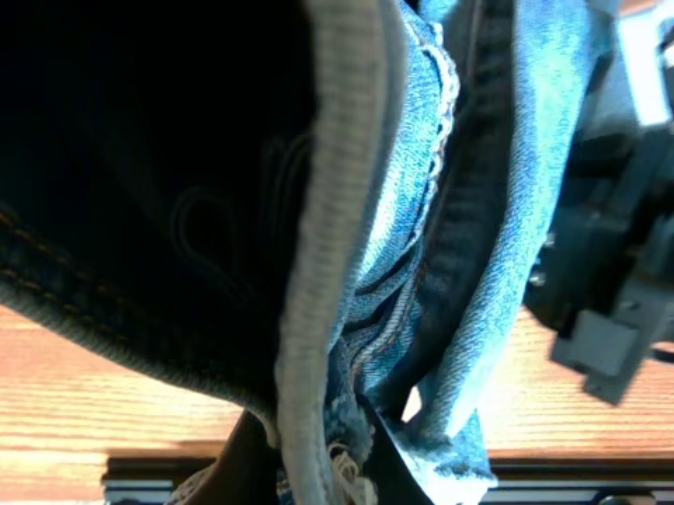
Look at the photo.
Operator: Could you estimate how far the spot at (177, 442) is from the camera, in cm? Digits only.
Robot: 33.0
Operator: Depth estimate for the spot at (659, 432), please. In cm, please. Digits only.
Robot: 36.1
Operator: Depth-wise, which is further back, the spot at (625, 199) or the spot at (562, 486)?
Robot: spot at (562, 486)
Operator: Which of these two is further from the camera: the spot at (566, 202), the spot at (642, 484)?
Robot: spot at (642, 484)
